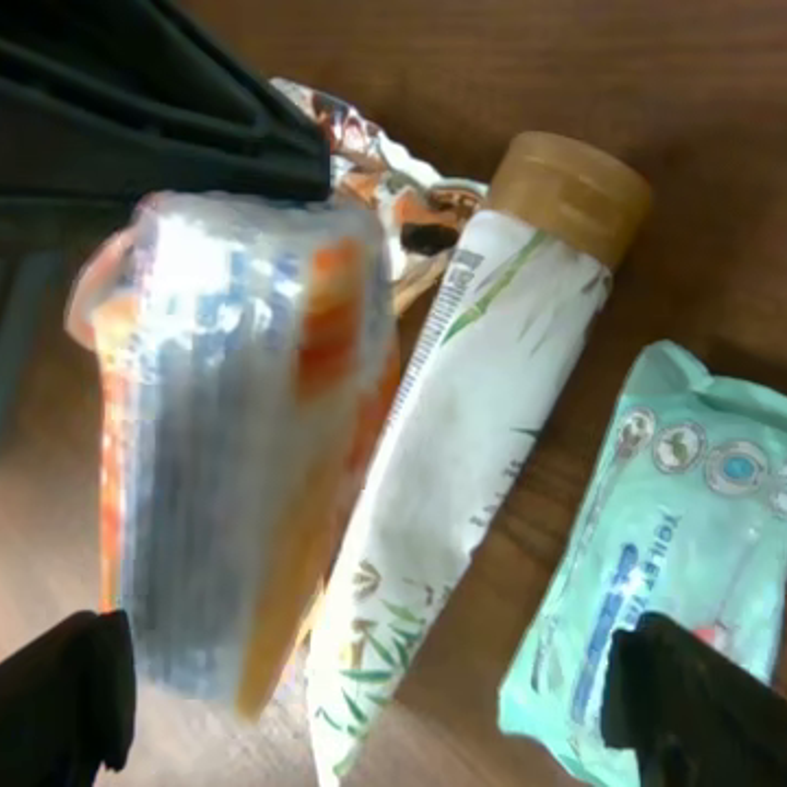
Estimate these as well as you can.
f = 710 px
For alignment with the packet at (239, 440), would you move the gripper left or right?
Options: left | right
left

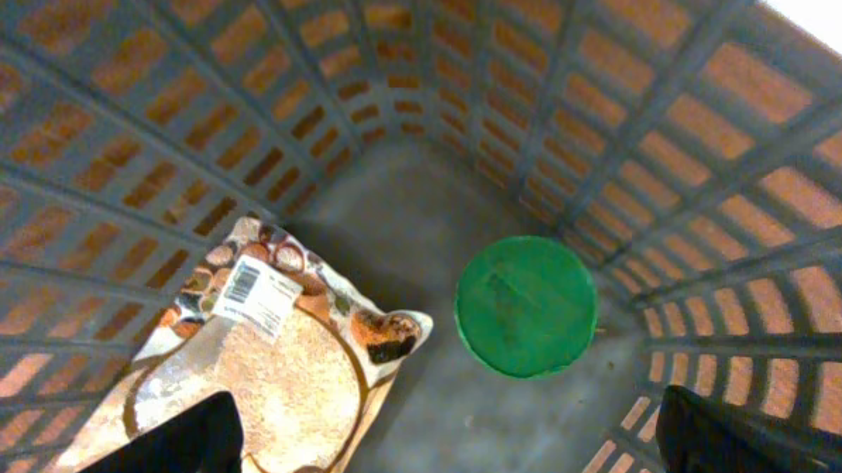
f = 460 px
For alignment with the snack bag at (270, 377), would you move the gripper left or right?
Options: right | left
left

